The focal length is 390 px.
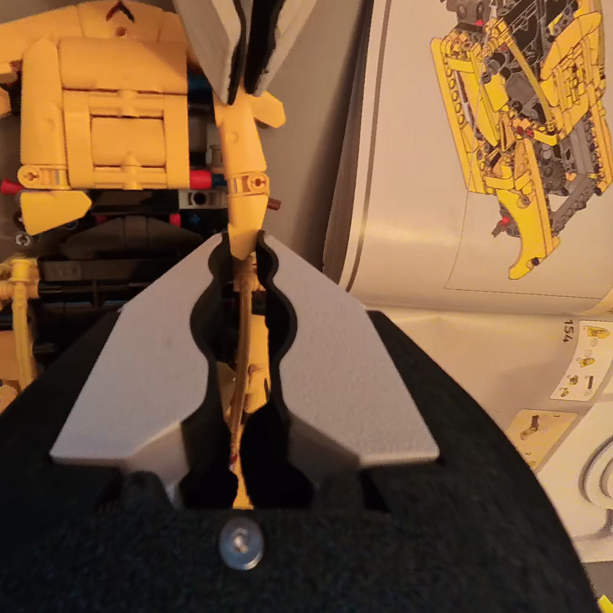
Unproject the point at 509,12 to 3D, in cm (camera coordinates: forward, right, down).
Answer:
(17.0, 8.4, -12.7)

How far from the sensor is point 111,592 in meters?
0.04

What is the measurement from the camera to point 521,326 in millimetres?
239

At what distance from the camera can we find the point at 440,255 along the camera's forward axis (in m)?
0.18

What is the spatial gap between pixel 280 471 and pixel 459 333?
0.426 feet

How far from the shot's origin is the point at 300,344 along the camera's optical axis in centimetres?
8.7

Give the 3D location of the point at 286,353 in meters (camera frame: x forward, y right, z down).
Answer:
(0.088, -0.006, 0.010)

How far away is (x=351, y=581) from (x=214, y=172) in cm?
13.1

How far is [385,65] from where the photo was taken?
0.16 meters

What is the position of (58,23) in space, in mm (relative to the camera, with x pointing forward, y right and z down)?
(106, -80, -92)

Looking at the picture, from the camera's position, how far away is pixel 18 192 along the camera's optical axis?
0.373ft

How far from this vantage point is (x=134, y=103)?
0.378 ft

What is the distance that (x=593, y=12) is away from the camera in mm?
182

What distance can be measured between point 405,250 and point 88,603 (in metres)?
0.16

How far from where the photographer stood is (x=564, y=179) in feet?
0.64

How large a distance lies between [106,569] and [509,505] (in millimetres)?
57
